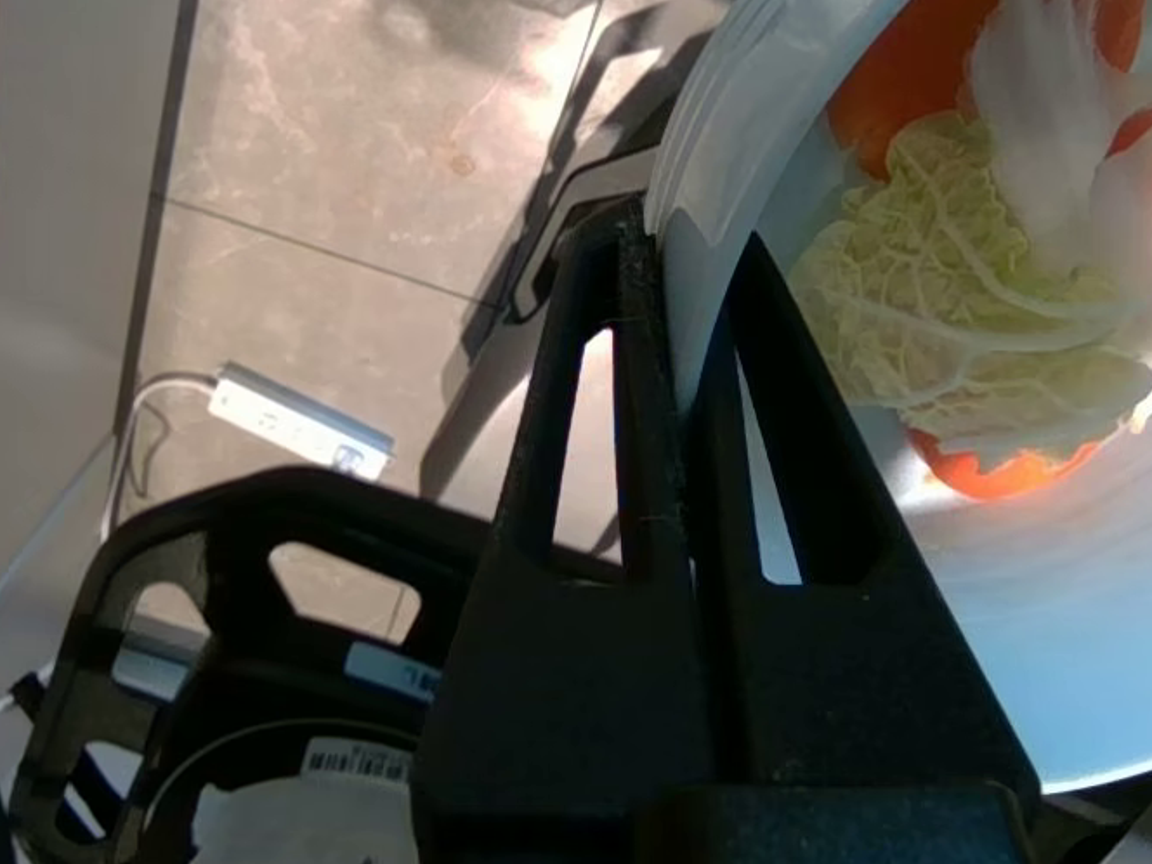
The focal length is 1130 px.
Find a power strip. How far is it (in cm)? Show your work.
Location: (252, 399)
Edge pixels: (216, 385), (384, 465)
Apparent span = √((384 - 216)² + (465 - 385)²) = 186 px
True span ≈ 20.9 cm
Depth = focal length · true span / apparent span = 1130 · 20.9 / 186 = 127.0 cm
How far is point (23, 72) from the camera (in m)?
0.736
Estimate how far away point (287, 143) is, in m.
1.133
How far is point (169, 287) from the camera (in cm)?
123.2
